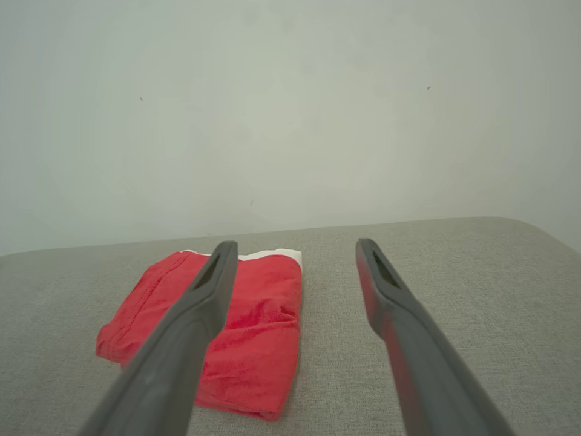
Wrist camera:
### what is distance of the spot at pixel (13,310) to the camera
I'd say 374mm.

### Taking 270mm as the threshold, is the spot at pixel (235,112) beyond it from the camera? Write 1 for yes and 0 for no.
1

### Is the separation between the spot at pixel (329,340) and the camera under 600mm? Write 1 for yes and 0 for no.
1

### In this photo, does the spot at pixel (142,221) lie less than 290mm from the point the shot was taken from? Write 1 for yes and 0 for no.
0

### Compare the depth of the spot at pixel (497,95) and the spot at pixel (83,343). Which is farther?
My answer is the spot at pixel (497,95).

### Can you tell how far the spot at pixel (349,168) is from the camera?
Close to 633mm.

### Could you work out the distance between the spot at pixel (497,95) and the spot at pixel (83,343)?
Estimated: 756mm.

